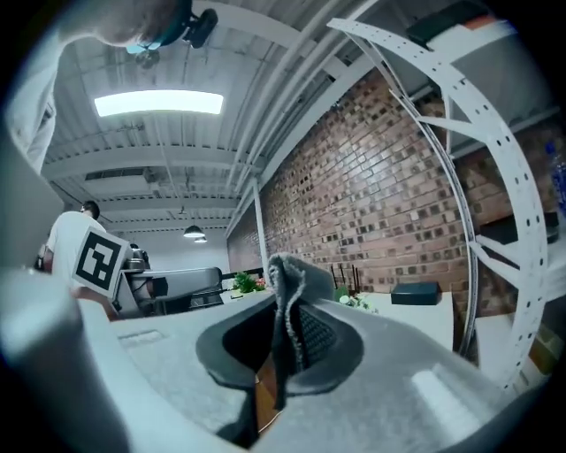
Q1. Pixel <355, 188> is how far from the camera?
A1. 888 mm

Q2. In terms of distance to the camera, which is greater: pixel <342, 242> or pixel <254, 172>?
A2. pixel <254, 172>

Q3. How far from the camera would you say pixel <317, 127> is?
A3. 1131 mm

Q4. depth of pixel <227, 144>
A4. 1875 mm

Q5. depth of pixel <326, 131>
A5. 1045 mm

